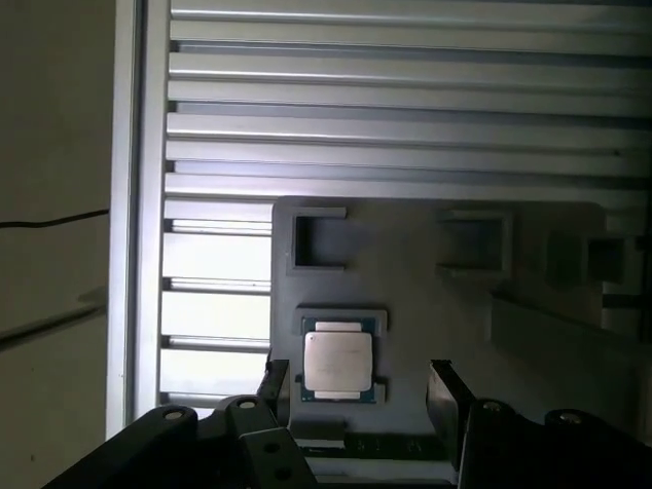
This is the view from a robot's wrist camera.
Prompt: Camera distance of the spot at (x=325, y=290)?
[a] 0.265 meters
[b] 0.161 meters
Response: a

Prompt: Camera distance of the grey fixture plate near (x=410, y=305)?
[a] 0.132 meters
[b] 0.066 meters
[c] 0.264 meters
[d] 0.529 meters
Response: c

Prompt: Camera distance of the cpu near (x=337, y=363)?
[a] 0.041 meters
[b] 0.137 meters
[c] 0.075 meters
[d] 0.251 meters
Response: d

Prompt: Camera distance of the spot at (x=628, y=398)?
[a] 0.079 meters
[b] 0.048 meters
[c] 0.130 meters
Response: c

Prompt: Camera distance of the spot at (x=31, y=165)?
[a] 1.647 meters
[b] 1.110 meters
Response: b

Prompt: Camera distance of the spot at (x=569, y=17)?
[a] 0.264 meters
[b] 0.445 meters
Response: a

